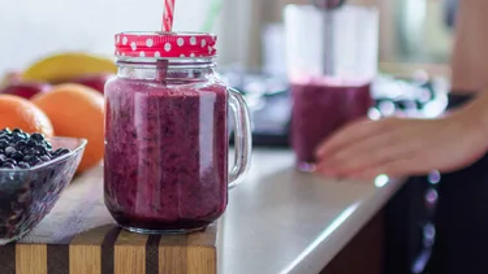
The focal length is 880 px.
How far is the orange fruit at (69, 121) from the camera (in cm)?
108.5
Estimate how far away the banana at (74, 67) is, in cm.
140.2
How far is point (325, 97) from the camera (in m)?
1.316
